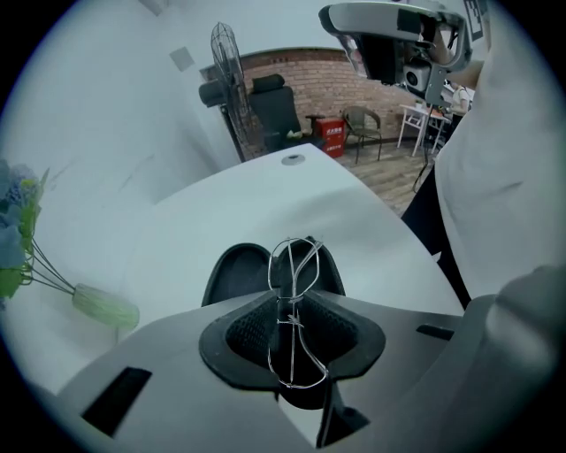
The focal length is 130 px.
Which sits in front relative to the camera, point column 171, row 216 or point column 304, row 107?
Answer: Comparing point column 171, row 216 with point column 304, row 107, the nearer to the camera is point column 171, row 216.
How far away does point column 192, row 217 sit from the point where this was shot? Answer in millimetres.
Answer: In this image, the depth of point column 192, row 217 is roughly 288 mm.
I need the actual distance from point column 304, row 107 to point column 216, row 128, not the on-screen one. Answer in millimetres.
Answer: A straight line from point column 304, row 107 to point column 216, row 128 would be 1094 mm long.
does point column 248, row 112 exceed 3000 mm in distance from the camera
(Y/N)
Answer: N
